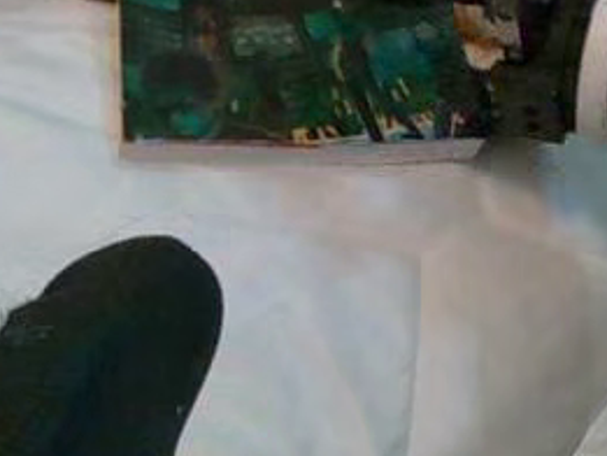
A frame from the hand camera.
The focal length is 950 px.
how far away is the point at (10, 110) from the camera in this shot 35.9 cm.
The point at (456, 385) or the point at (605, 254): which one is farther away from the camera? The point at (605, 254).
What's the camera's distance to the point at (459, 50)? 39.5 cm.
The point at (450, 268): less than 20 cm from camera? No.
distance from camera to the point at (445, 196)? 37.5 cm.
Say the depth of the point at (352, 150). 36.7 cm.
